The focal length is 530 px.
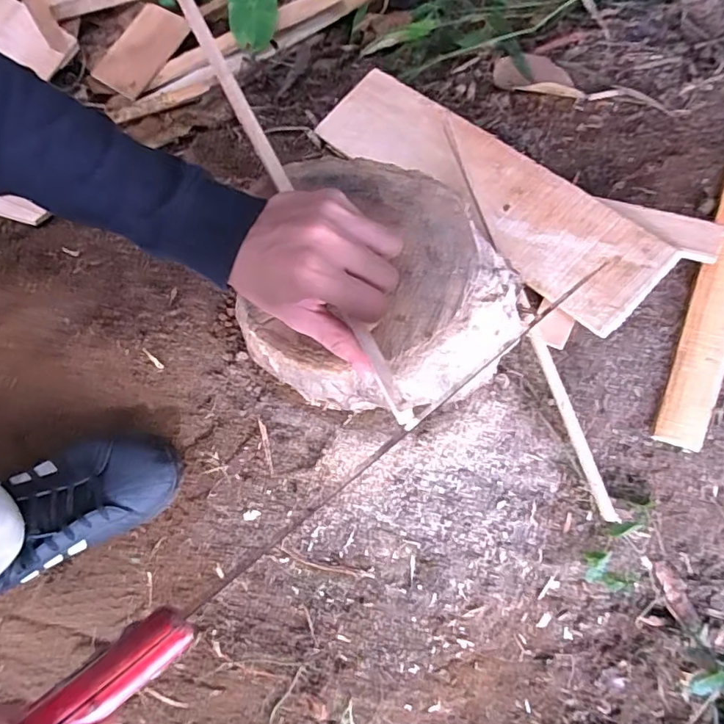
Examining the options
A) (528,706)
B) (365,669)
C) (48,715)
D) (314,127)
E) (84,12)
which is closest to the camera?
(48,715)

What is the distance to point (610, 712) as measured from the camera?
1.994 ft

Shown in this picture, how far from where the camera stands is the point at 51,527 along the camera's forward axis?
1.476ft

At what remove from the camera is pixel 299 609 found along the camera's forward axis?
1.655 ft

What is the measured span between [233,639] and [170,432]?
22.0 cm

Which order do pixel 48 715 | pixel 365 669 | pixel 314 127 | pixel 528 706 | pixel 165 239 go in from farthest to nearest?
pixel 314 127
pixel 528 706
pixel 365 669
pixel 165 239
pixel 48 715

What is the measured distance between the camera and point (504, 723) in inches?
22.49

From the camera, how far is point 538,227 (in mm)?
550

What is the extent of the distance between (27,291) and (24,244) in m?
0.098

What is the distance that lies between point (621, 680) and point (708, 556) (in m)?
0.170

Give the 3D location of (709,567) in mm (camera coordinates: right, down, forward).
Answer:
(356, 217, 568)

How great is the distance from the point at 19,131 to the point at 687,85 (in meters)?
0.630

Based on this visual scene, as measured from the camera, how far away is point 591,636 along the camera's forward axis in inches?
22.68

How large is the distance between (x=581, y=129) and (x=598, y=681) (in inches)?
23.73

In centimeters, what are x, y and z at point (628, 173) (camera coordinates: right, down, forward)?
(26.7, -18.8, 57.9)

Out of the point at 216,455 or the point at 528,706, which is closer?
the point at 216,455

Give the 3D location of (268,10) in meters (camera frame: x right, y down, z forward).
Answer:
(-0.139, -0.499, 0.788)

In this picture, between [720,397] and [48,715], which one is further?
[720,397]

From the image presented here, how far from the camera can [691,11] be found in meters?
0.624

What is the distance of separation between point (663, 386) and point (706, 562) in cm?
19.6

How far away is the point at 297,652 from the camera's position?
0.500 metres

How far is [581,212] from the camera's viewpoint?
1.791 ft

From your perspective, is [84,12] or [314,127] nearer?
[314,127]
